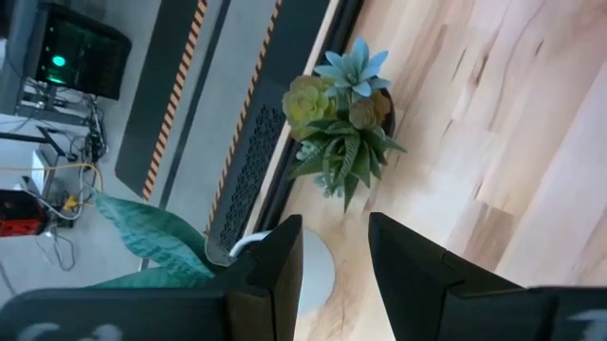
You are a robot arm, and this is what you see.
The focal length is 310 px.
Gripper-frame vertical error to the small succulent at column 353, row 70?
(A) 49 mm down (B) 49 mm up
B
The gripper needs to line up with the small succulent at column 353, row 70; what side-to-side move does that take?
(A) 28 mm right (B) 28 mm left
A
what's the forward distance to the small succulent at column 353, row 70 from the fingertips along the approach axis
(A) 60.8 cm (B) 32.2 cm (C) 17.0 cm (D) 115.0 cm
C
